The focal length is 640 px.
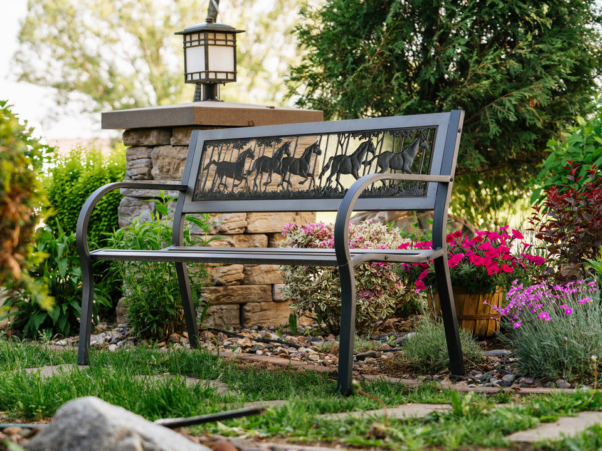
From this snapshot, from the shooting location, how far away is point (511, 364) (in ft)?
9.63

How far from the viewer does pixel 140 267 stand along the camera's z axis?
3.86 m

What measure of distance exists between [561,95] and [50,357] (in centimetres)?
647

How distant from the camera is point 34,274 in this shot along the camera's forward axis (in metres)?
4.35

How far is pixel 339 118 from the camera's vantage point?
8.00m

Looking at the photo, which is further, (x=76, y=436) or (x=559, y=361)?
(x=559, y=361)

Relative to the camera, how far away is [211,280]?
4140 mm

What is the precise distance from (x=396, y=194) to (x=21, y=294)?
266 centimetres

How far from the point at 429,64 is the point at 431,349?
4.89 m

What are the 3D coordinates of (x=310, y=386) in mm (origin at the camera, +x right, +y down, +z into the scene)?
(34, 609, 2404)

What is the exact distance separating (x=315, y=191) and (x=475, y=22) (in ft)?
16.4

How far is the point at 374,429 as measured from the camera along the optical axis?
176 centimetres

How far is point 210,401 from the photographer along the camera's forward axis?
2111mm

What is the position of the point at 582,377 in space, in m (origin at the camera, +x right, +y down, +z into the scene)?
(1.10, 0.59, 2.51)

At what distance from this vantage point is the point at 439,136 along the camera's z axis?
287 cm

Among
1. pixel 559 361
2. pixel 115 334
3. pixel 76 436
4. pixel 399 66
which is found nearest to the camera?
pixel 76 436

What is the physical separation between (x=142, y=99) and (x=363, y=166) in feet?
50.0

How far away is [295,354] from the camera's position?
3.42 meters

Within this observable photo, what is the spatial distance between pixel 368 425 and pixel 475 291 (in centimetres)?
182

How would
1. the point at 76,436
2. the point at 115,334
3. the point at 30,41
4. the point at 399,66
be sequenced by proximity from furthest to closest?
1. the point at 30,41
2. the point at 399,66
3. the point at 115,334
4. the point at 76,436

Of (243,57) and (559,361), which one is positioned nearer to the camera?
(559,361)

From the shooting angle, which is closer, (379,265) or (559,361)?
(559,361)

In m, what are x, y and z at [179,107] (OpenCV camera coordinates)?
(-0.80, -0.78, 4.18)
